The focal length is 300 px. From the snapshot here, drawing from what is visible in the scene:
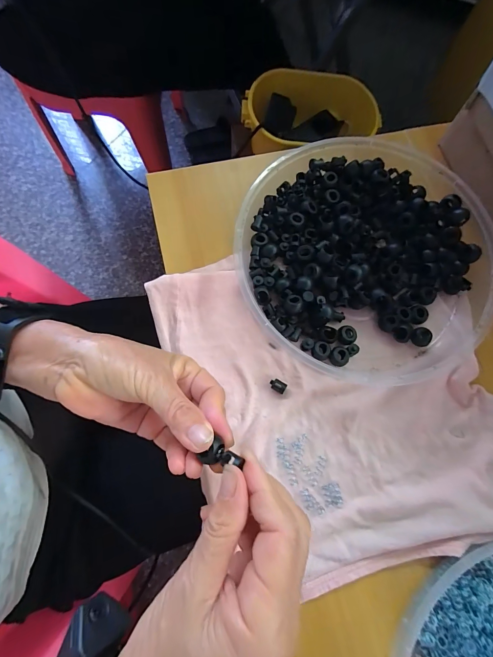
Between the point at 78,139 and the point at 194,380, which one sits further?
the point at 78,139

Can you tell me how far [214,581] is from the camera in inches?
5.66

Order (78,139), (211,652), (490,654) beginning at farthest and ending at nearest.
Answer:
(78,139) → (490,654) → (211,652)

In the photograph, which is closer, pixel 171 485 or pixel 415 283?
pixel 415 283

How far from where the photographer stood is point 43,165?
3.012 feet

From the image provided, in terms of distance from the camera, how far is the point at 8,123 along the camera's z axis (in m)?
0.940

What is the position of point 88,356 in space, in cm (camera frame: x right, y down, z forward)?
(-10.2, 1.9, 19.7)

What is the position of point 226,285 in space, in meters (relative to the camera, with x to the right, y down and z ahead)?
(-0.018, -0.040, 0.283)

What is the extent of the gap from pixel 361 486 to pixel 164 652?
174 millimetres

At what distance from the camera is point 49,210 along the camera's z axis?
2.905 ft

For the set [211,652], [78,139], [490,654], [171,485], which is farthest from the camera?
[78,139]

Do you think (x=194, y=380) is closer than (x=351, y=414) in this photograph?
Yes

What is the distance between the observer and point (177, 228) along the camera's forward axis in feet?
1.232

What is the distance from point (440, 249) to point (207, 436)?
276mm

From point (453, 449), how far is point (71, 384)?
307 millimetres

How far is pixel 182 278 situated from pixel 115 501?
0.261 metres

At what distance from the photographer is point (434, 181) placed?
292 mm

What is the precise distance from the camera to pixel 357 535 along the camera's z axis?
234 millimetres

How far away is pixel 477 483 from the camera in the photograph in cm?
23.5

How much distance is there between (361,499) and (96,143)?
1.150 metres

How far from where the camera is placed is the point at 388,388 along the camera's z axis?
0.853 ft

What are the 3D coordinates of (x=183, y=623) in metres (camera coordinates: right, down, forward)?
(-0.029, 0.135, 0.134)

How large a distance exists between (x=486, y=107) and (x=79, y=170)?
3.382ft
